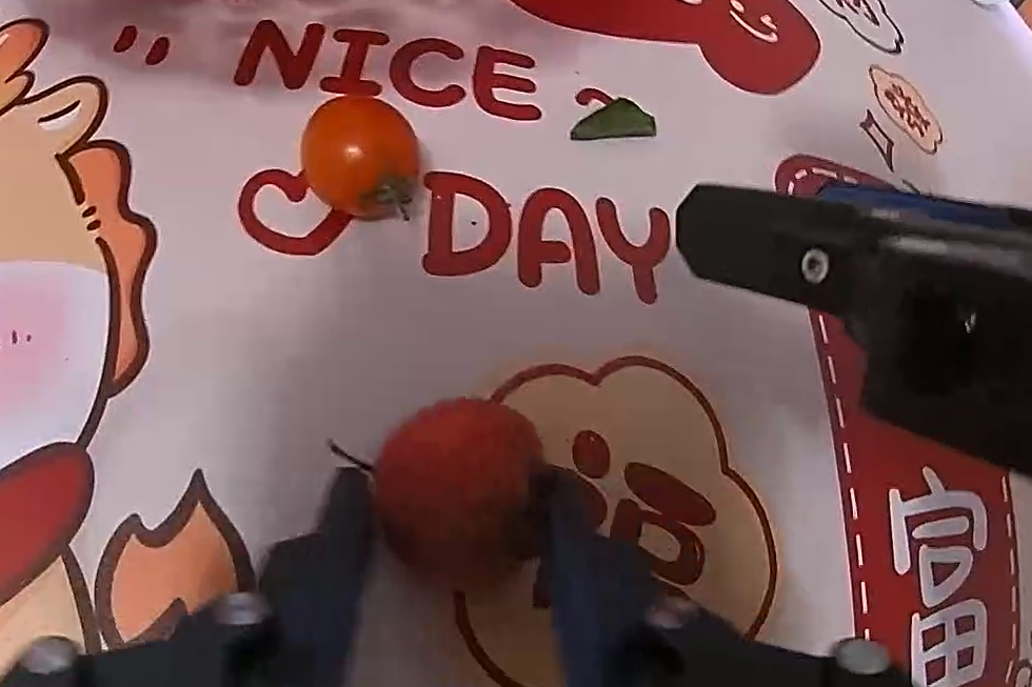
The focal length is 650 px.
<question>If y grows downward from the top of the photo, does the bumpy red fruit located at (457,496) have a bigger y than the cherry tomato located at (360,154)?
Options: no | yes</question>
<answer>yes</answer>
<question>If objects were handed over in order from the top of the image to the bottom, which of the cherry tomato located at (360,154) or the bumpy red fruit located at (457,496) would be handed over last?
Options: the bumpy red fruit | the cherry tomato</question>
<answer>the bumpy red fruit</answer>
